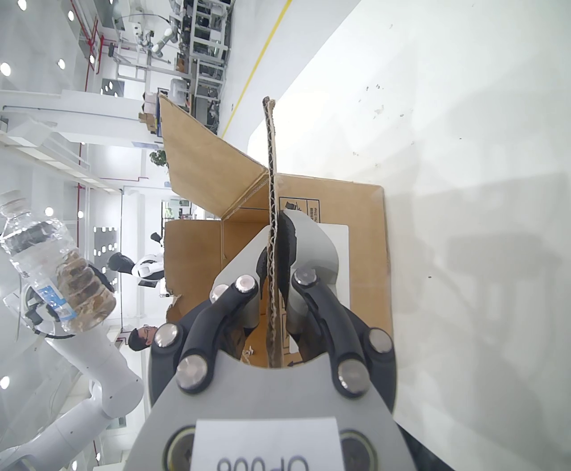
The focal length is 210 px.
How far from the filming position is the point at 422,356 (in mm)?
223

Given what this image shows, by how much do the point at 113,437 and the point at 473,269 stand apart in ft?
28.111

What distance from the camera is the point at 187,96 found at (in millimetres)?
4907

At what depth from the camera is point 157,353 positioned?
0.064m

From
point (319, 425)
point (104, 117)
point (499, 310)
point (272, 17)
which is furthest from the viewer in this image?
point (104, 117)

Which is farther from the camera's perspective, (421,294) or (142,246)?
(142,246)

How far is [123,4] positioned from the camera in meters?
4.550

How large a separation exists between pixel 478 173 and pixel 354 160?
0.554ft

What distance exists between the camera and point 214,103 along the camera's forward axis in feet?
16.582

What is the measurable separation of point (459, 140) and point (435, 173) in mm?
37

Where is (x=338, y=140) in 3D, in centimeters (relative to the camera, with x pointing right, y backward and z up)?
(10.4, -35.7, 14.7)

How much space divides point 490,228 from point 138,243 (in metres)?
8.257

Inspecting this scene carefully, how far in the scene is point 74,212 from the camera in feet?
20.558

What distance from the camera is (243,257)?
0.105m

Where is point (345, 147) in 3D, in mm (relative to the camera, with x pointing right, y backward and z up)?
(111, -341, 128)

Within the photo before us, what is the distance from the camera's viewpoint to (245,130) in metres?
3.089

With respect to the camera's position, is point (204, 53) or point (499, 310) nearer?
point (499, 310)

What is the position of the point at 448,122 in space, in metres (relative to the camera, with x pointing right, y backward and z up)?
(0.172, -0.200, 0.104)

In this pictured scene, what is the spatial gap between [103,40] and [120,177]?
150.85 inches

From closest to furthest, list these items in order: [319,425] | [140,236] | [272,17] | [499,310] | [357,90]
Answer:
[319,425], [499,310], [357,90], [272,17], [140,236]

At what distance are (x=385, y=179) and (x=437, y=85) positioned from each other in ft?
0.367

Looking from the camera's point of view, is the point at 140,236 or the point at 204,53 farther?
the point at 140,236

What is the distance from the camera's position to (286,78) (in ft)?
6.188
